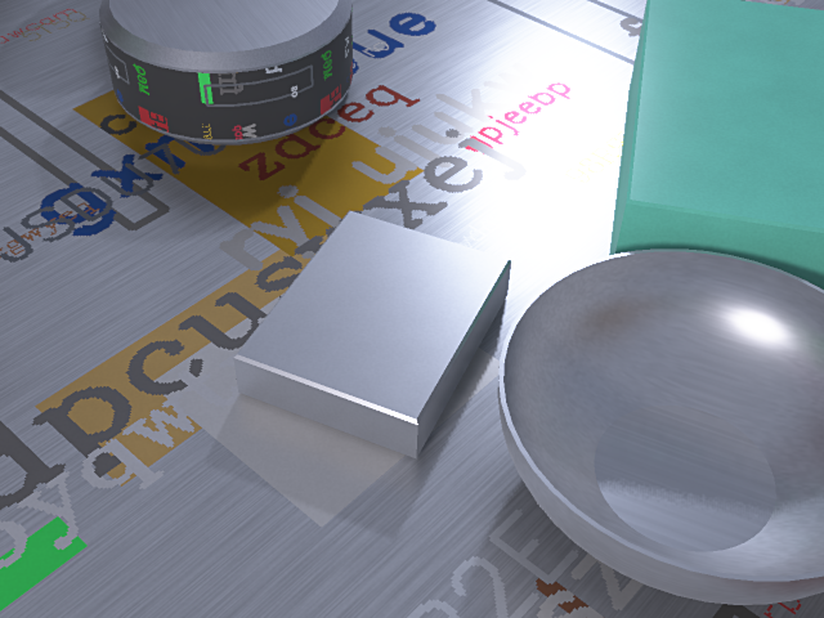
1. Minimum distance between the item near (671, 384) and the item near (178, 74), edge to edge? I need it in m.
0.126 m
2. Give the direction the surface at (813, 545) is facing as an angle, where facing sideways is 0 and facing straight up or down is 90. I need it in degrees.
55°
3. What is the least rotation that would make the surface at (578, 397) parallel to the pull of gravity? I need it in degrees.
56°
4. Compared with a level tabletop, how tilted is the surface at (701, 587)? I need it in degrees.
82°
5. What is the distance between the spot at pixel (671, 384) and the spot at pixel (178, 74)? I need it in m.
0.178 m
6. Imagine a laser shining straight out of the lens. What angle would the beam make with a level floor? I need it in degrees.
44°
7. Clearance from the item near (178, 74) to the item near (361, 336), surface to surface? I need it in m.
0.057 m
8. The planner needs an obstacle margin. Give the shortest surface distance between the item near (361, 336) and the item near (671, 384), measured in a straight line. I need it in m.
0.017 m
